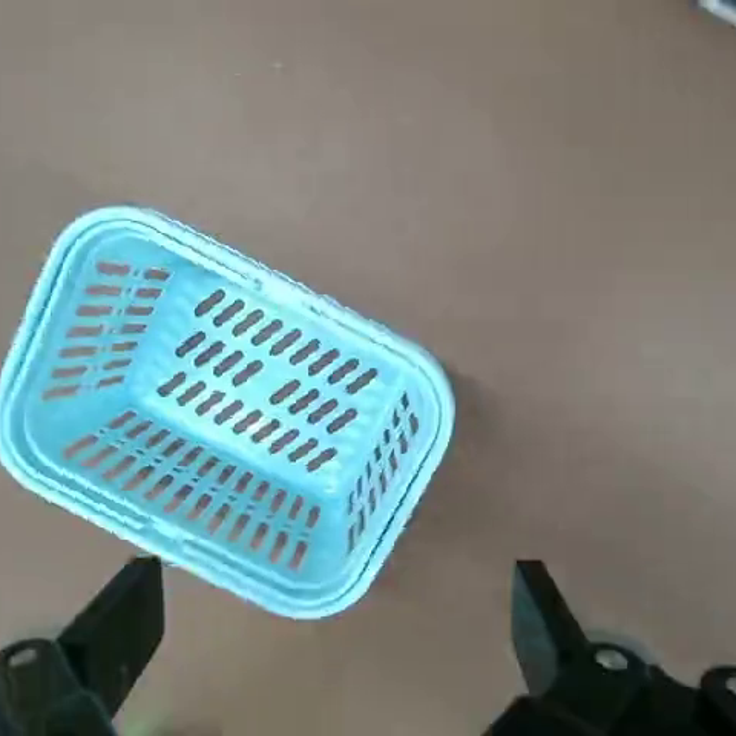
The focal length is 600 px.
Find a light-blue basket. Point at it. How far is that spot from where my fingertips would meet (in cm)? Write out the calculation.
Where the fingertips would meet: pixel (340, 569), depth ≈ 15.6 cm
Light-blue basket: pixel (218, 405), depth ≈ 62.5 cm
Ahead = object depth − fingertip depth = 62.5 − 15.6 = 46.9 cm
Right of the fingertips ≈ -15.3 cm
Down from the fingertips ≈ -2.0 cm
Total distance = √(ahead² + right² + down²) = √(46.9² + (-15.3)² + (-2.0)²) = 49.4 cm
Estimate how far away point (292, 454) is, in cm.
63.0
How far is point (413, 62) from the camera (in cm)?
56.8
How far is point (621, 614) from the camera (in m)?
0.643
